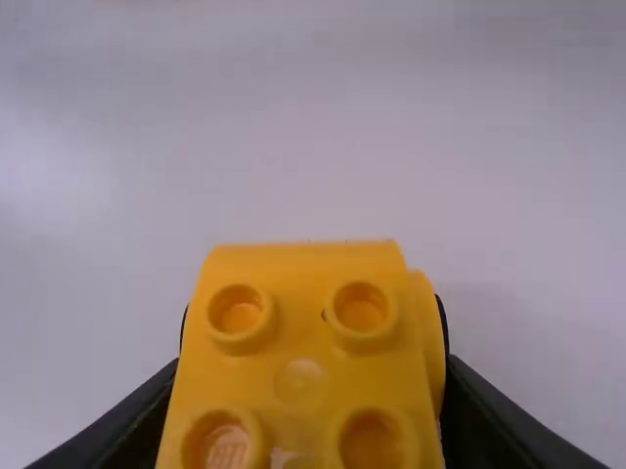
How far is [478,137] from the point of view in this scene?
0.510 ft

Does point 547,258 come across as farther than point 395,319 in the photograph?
Yes

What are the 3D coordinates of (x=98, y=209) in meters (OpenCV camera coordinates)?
(-0.094, -0.013, 0.166)

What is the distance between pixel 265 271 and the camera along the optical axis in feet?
0.26

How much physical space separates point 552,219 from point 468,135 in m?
0.05

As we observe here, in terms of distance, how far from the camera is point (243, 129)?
180 millimetres

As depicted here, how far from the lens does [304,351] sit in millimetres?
69

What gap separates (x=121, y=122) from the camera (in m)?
0.20

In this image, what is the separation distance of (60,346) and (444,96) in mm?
183

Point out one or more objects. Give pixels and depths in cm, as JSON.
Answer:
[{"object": "yellow block", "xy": [298, 361], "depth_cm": 6.8}]

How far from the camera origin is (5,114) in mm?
221

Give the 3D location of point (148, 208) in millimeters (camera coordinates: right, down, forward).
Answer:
(-70, -13, 161)

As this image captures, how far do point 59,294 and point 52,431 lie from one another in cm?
5.0

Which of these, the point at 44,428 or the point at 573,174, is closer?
the point at 44,428

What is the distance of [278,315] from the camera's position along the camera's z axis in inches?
2.85

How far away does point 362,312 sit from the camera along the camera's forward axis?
7.3 cm

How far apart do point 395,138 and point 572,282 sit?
0.09 meters

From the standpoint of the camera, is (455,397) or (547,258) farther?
(547,258)
